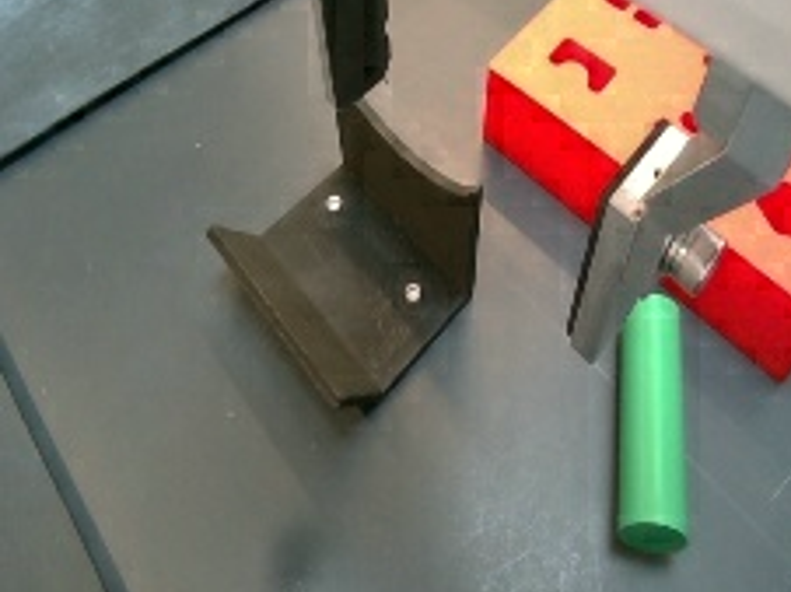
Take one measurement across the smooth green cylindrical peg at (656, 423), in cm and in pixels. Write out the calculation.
Real size ≈ 2.9 cm
Endpoints: (621, 423), (680, 423)
Apparent size = 680 − 621 = 59 px
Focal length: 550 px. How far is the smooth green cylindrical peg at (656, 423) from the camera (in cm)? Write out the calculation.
Depth = focal length × real size ÷ apparent size = 550 × 2.9 ÷ 59 = 27.0 cm
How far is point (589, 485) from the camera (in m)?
0.291
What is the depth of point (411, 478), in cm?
29.1
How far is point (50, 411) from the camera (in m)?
0.305
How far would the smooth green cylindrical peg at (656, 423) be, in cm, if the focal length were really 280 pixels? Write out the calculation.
Depth = focal length × real size ÷ apparent size = 280 × 2.9 ÷ 59 = 13.8 cm
